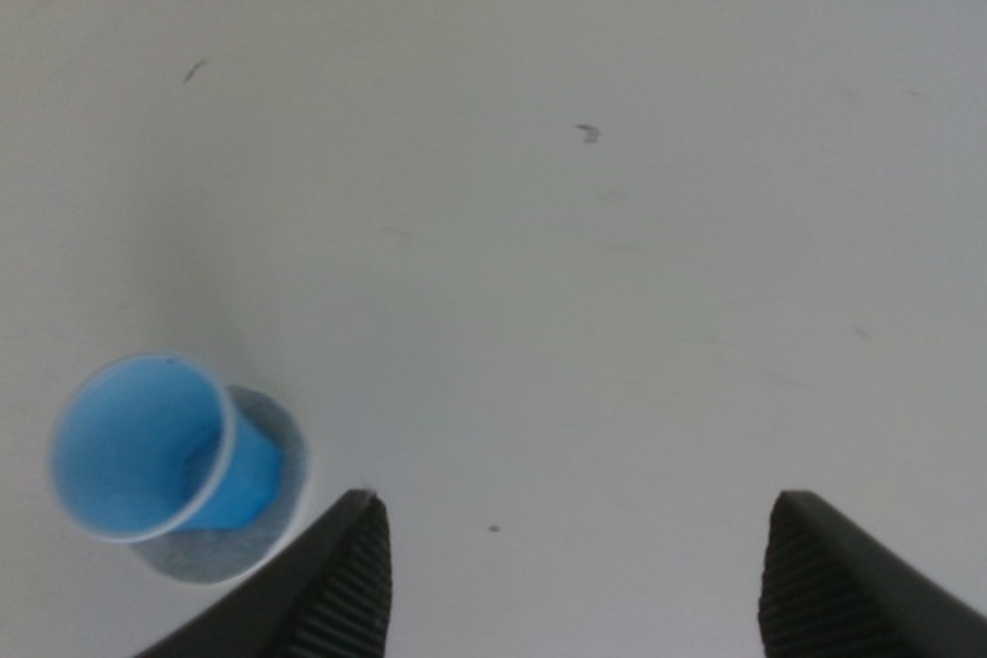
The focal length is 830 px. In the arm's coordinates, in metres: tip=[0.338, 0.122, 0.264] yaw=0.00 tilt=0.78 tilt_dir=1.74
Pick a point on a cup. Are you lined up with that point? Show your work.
Cup: pixel (143, 450)
Where the gripper would land, going straight down: (643, 645)
Gap right in the picture ≈ -0.206 m
Gap up in the picture ≈ 0.074 m
Picture right, in the arm's axes = (cos(yaw), sin(yaw)) = (cos(0.00), sin(0.00)) = (1.000, 0.000)
Picture up, in the arm's axes = (-sin(yaw), cos(yaw)) = (0.000, 1.000)
Move = gap right × picture right + gap up × picture up = -0.206 × (1.000, 0.000) + 0.074 × (0.000, 1.000) = (-0.206, 0.074) m
Goal = tip + move = (0.338, 0.122) + (-0.206, 0.074) = (0.132, 0.196) m
Distance to move = √((-0.206)² + 0.074²) = 0.219 m
Lined up (within 0.02 m)? 0.219 ≥ 0.02, so no
